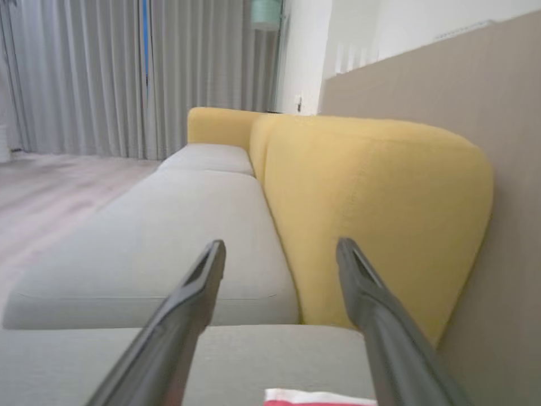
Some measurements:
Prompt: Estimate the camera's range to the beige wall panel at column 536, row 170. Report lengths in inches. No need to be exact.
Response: Approximately 17 inches.

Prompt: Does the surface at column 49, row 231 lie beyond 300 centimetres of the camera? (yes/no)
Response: No

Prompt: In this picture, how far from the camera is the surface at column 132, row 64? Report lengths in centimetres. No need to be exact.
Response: I'd estimate 316 centimetres.

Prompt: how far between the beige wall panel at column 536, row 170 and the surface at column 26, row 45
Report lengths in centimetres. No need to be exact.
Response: Somewhere around 423 centimetres.

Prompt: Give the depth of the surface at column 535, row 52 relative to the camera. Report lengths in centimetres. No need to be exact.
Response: 45 centimetres, roughly.

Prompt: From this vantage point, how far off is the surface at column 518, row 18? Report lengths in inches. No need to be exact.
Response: Depth: 19 inches.

